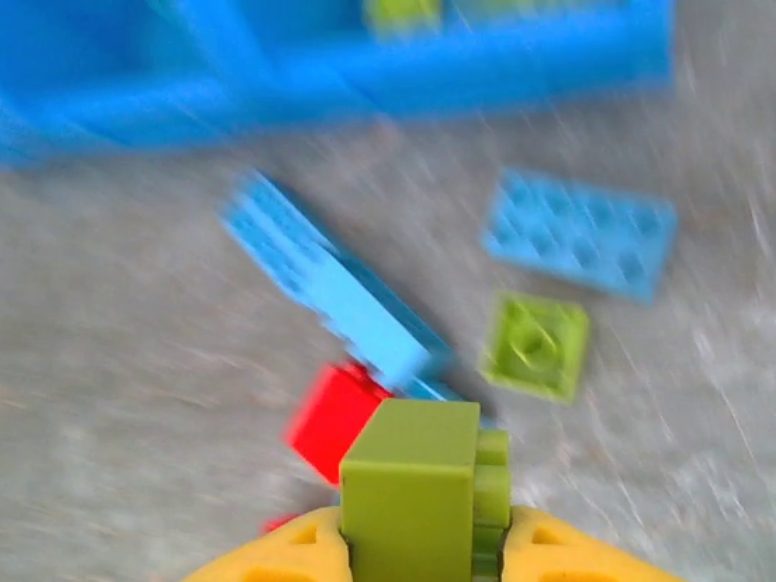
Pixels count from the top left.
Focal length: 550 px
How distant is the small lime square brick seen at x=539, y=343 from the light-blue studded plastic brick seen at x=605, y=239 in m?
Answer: 0.04 m.
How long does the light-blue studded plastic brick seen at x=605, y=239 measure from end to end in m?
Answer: 0.07 m.
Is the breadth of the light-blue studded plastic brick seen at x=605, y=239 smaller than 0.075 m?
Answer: Yes.
